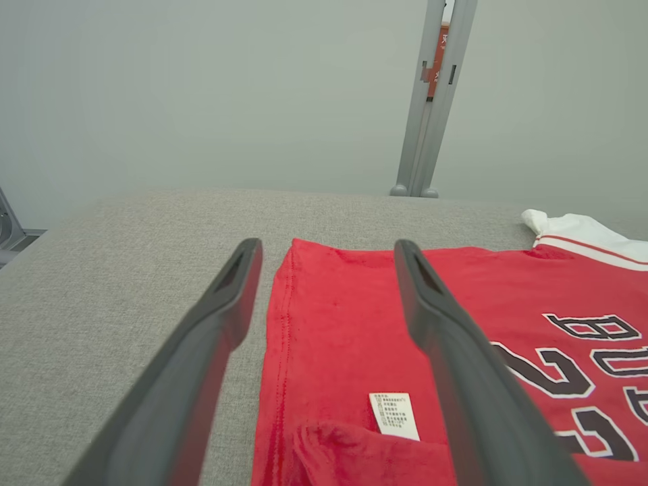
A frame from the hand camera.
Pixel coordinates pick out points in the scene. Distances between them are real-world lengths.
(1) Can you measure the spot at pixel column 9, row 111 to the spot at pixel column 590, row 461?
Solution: 1.045 m
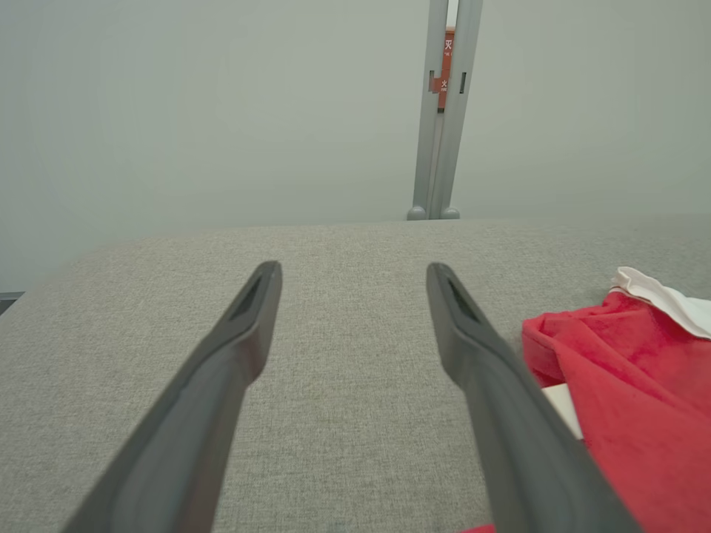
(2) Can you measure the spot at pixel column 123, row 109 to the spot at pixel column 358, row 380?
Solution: 0.653 m
